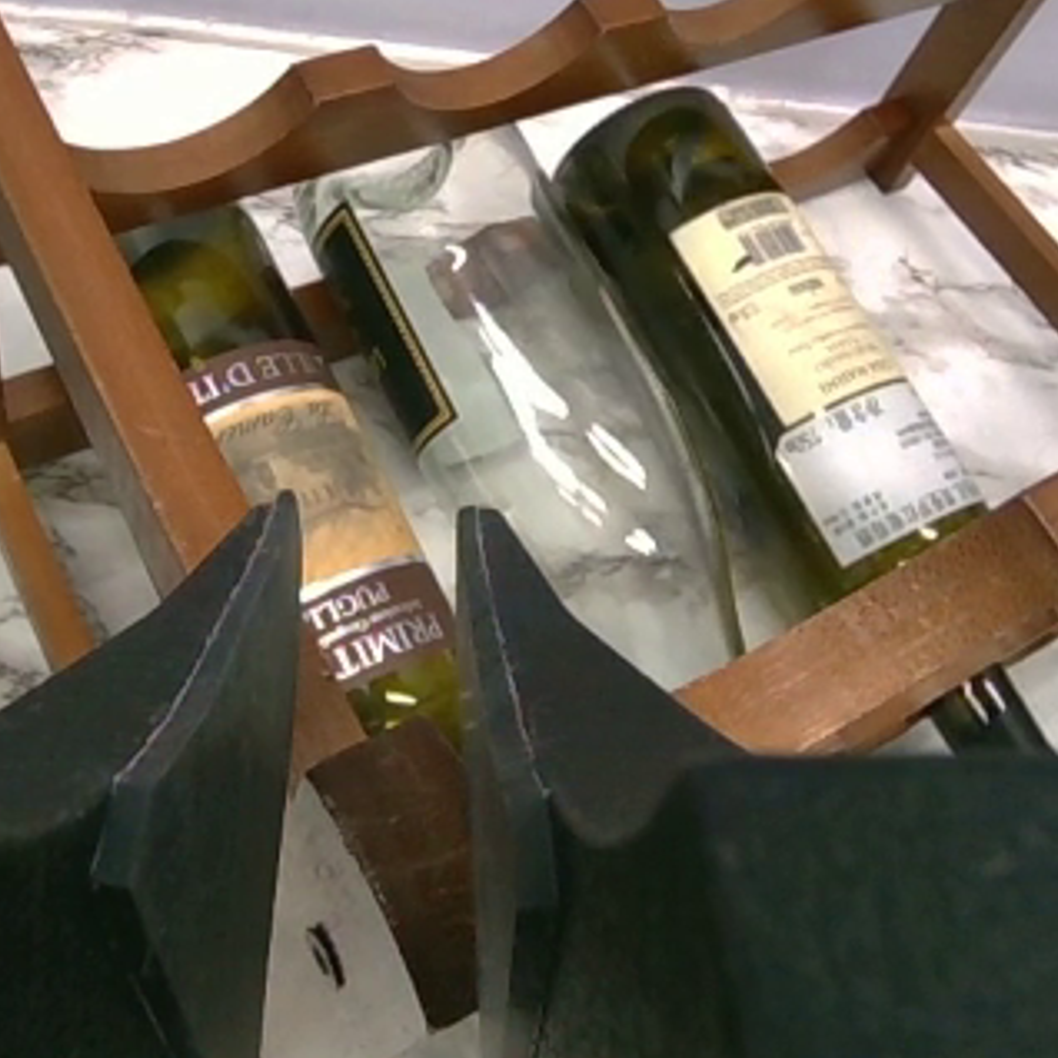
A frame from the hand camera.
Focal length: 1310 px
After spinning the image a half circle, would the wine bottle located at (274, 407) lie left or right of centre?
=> Right.
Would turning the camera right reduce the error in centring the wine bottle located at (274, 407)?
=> No.
